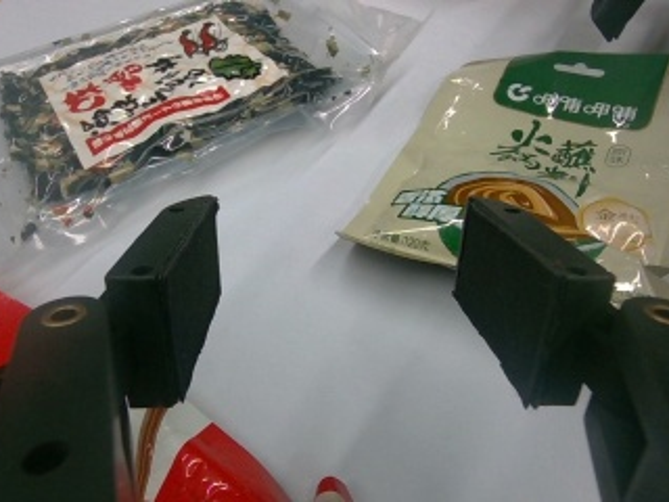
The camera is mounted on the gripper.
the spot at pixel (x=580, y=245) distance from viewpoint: 176 millimetres
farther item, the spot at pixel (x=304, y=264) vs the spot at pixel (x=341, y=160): the spot at pixel (x=341, y=160)
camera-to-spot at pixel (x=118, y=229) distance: 204 millimetres
